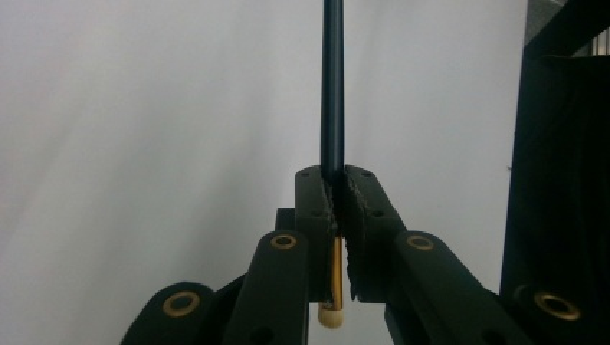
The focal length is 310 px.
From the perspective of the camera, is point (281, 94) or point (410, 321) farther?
point (281, 94)

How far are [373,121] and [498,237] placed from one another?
104 mm

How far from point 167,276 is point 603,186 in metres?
0.354

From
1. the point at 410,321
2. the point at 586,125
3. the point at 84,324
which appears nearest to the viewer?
the point at 410,321

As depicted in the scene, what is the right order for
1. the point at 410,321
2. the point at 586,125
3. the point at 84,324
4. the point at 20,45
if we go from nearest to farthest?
the point at 410,321, the point at 84,324, the point at 20,45, the point at 586,125

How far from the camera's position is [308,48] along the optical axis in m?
0.194

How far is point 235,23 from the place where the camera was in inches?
7.44

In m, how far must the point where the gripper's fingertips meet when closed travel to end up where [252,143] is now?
0.077

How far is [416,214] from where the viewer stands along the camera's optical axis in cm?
18.3

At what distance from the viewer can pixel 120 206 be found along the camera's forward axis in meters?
0.157

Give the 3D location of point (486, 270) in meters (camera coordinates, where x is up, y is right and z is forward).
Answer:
(-0.058, 0.108, 0.184)

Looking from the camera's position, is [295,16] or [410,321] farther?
[295,16]

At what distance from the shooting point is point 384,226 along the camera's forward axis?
0.074 m

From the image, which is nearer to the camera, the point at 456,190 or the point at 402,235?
the point at 402,235

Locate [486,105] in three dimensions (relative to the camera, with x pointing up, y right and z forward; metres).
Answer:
(0.045, 0.122, 0.208)

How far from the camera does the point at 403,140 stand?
0.630 ft

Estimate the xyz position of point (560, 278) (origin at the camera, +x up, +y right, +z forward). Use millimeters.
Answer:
(-90, 218, 264)

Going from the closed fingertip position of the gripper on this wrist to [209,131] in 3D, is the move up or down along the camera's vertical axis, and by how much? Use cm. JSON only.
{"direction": "up", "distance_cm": 3.0}

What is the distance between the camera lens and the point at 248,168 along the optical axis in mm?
172

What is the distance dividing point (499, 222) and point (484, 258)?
0.025 meters

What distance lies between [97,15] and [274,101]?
0.364ft

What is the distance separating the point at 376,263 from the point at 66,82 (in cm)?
18.4

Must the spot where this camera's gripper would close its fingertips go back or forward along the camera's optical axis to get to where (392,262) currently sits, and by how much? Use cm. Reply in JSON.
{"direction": "back", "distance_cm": 4.4}

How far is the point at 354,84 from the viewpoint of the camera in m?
0.194

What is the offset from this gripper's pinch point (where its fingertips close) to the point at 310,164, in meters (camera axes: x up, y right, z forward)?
(0.012, -0.007, 0.066)

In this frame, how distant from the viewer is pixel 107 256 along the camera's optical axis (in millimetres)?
151
